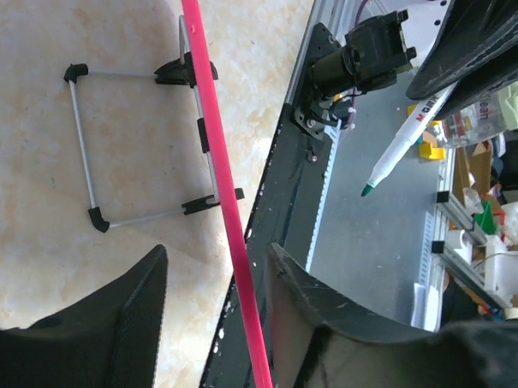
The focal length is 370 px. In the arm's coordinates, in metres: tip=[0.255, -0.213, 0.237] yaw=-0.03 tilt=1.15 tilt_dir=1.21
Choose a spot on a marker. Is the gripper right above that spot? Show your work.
Marker: pixel (427, 107)
Spot straight below the gripper: (215, 252)
Error right in the image ~ 0.099 m
Error up in the image ~ 0.074 m
Image right, in the arm's axes = (cos(yaw), sin(yaw)) = (cos(-0.03), sin(-0.03)) = (1.000, -0.030)
Image up, in the arm's axes = (-sin(yaw), cos(yaw)) = (0.030, 1.000)
Move = error right * image right + error up * image up = 0.099 * (1.000, -0.030) + 0.074 * (0.030, 1.000) = (0.101, 0.071) m
Goal = tip + move = (0.255, -0.213) + (0.101, 0.071) = (0.356, -0.142) m
Distance to move = sqrt(0.101**2 + 0.071**2) = 0.123 m
Lined up (within 0.02 m)? 0.123 >= 0.02, so no
